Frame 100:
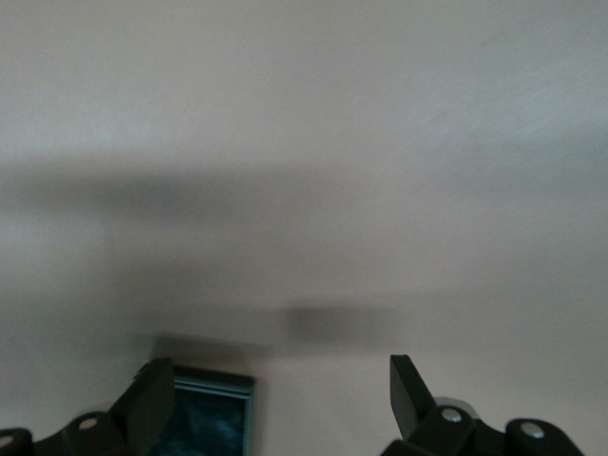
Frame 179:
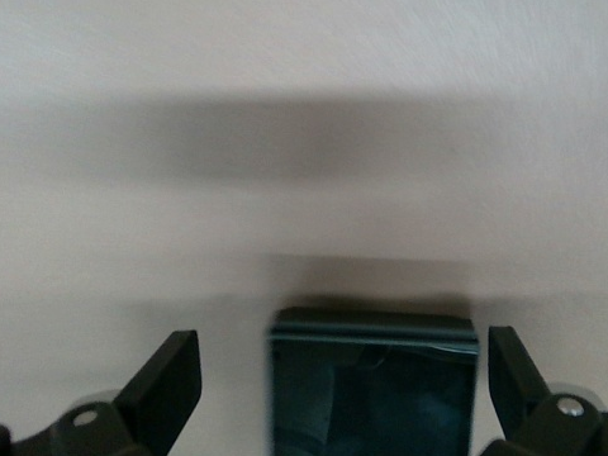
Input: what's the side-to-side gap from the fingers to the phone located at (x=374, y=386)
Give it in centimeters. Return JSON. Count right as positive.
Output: {"right_cm": 1.0}
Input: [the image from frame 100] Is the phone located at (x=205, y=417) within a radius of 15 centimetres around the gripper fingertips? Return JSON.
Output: {"result": true}
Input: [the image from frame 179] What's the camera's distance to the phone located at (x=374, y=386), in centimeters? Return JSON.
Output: {"result_cm": 16.5}
